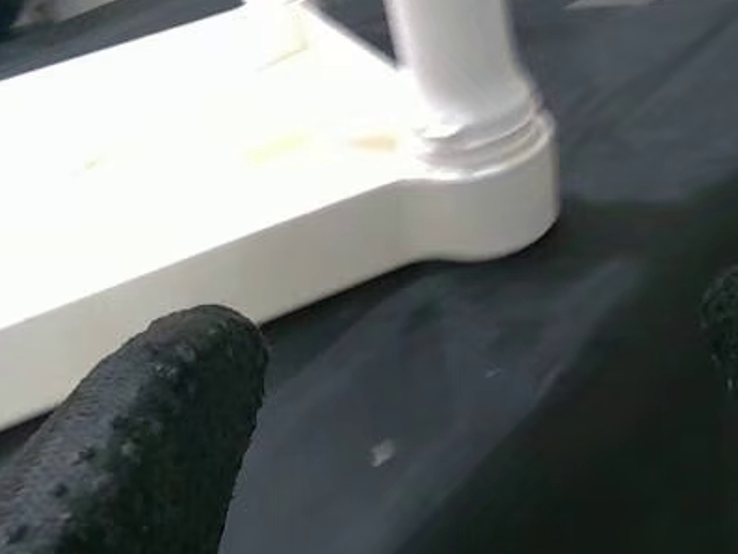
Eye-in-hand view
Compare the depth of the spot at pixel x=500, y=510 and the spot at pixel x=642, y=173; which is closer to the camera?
The spot at pixel x=500, y=510
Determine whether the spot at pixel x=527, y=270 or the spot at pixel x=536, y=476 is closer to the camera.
The spot at pixel x=536, y=476
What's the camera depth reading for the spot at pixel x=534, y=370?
Approximately 24.2 centimetres
